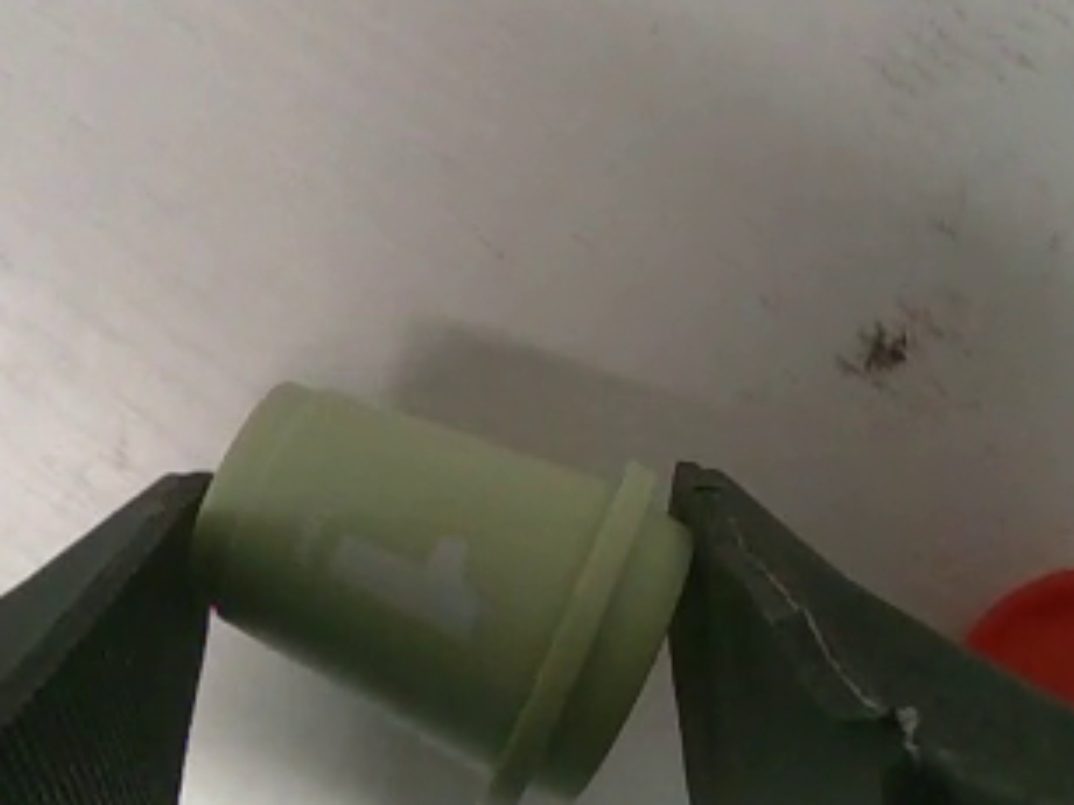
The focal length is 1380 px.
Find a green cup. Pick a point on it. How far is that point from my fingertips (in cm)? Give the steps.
Where the fingertips would meet: at (391, 519), depth ~ 14.9 cm
Green cup: at (491, 589), depth ~ 12.3 cm
Forward = object depth - fingertip depth = 12.3 - 14.9 = -2.6 cm
Right of the fingertips ~ 1.0 cm
Down from the fingertips ~ 0.3 cm
Straight-line distance = sqrt(forward**2 + right**2 + down**2) = sqrt((-2.6)**2 + 1.0**2 + 0.3**2) = 2.8 cm
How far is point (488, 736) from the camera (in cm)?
12.5
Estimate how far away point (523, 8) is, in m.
0.159
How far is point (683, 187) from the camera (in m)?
0.160
